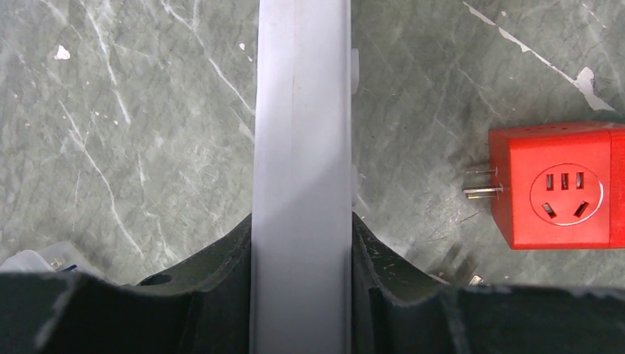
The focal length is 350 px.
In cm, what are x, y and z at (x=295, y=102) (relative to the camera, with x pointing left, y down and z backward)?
(0.5, -2.3, -10.8)

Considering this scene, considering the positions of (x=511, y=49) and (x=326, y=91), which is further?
(x=511, y=49)

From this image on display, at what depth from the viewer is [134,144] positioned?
263 millimetres

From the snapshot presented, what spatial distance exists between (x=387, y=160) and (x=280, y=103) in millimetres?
143

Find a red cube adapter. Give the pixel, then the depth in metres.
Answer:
(568,186), 0.164 metres

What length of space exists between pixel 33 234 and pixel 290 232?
0.957 ft

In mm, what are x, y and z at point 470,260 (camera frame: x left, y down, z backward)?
(-110, 58, -240)

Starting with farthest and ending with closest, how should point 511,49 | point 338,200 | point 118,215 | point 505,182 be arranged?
point 118,215
point 511,49
point 505,182
point 338,200

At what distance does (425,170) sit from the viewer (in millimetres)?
234

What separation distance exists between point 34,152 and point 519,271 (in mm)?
372

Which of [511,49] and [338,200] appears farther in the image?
[511,49]

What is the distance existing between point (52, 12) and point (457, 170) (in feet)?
1.005

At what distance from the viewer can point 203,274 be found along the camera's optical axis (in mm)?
81

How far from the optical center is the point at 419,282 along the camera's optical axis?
0.247ft

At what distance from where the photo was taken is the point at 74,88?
262 mm

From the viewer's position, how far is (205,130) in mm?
253

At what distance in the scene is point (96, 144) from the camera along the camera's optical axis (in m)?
0.268

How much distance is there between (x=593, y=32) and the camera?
0.670 feet
